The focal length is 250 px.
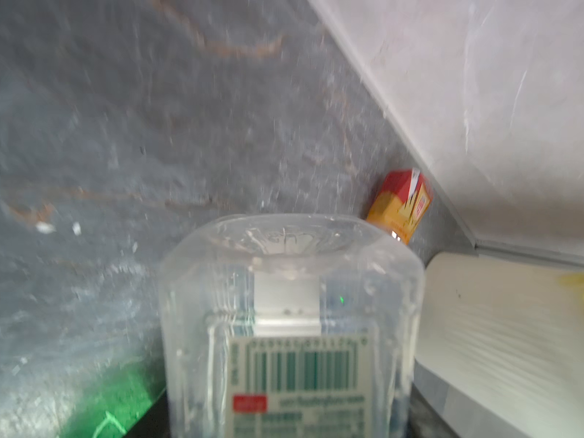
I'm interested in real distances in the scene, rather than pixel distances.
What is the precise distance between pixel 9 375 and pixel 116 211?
0.100m

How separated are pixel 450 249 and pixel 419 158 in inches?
9.77

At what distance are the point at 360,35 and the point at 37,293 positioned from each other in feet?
1.179

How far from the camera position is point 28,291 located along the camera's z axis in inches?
5.66

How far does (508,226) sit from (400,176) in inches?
16.94

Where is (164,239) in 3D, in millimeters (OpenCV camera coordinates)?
(-95, 14, 184)

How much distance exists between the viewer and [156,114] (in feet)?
0.560

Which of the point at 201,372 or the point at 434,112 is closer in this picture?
the point at 201,372

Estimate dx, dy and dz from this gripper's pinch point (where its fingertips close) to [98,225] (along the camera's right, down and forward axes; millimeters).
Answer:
(-125, -43, 63)

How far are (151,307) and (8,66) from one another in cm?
15.6

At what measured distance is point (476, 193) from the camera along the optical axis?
1.594 ft

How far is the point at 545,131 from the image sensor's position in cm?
30.6

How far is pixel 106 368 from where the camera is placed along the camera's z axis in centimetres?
17.3

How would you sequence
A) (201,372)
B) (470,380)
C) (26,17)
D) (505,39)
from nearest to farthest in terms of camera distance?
1. (201,372)
2. (26,17)
3. (505,39)
4. (470,380)

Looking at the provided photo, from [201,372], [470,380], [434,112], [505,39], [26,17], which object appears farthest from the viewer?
[470,380]

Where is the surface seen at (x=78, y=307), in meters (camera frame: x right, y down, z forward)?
(-0.136, 0.052, 0.159)

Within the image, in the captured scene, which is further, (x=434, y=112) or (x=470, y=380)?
(x=470, y=380)

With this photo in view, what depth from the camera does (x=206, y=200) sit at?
0.200 metres

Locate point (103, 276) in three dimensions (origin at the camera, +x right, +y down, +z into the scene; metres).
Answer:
(-0.125, 0.035, 0.164)

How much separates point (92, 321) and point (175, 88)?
0.159 m

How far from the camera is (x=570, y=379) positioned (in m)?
0.300

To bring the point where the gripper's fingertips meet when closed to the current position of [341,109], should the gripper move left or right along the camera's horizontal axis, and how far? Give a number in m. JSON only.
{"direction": "right", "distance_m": 0.058}

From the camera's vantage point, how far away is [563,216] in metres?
0.449

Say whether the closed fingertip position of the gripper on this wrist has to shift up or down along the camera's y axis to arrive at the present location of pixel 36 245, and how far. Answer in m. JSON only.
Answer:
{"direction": "up", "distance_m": 0.032}

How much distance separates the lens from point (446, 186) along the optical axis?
1.603 ft

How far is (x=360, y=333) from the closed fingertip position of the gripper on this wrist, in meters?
0.043

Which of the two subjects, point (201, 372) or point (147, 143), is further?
point (147, 143)
